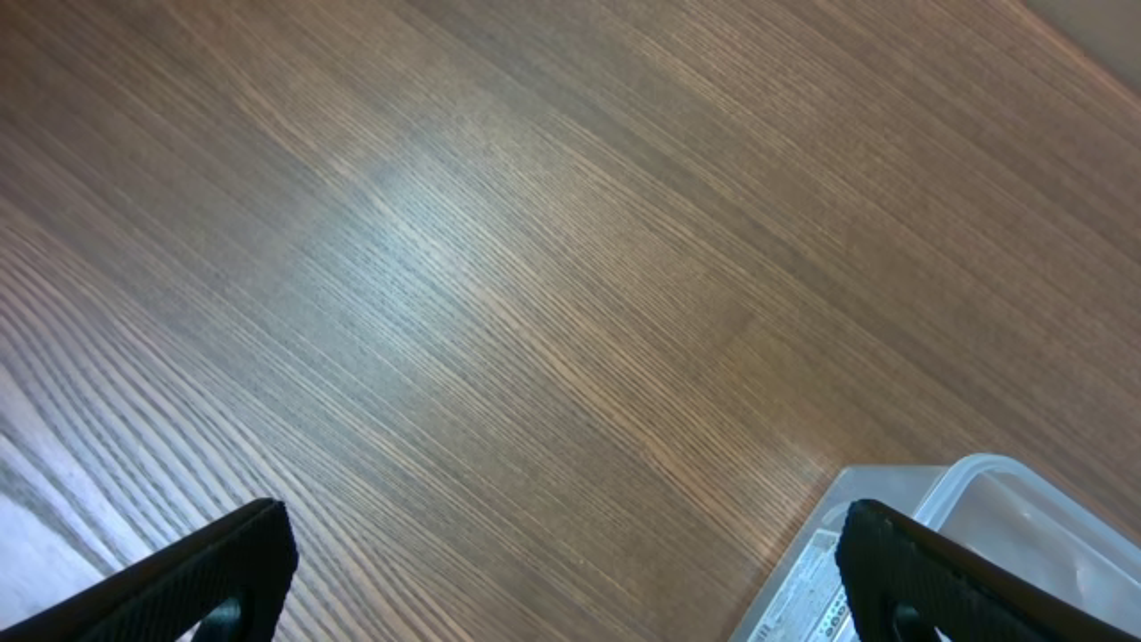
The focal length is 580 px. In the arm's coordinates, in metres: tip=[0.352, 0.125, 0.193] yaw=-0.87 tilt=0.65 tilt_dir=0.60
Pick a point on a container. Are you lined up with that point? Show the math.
Container: at (1088, 555)
Spot straight below the gripper: (539, 462)
Error right in the image ≈ 0.304 m
Error up in the image ≈ -0.049 m
Image right, in the arm's axes = (cos(yaw), sin(yaw)) = (cos(-0.87), sin(-0.87)) = (0.645, -0.764)
Image up, in the arm's axes = (-sin(yaw), cos(yaw)) = (0.764, 0.645)
Move = error right × image right + error up × image up = 0.304 × (0.645, -0.764) + (-0.049) × (0.764, 0.645) = (0.159, -0.264) m
New position = tip + move = (0.352, 0.125) + (0.159, -0.264) = (0.511, -0.139) m
Length of the move = √(0.159² + (-0.264)²) = 0.308 m
Lined up (within 0.02 m)? 0.308 ≥ 0.02, so no
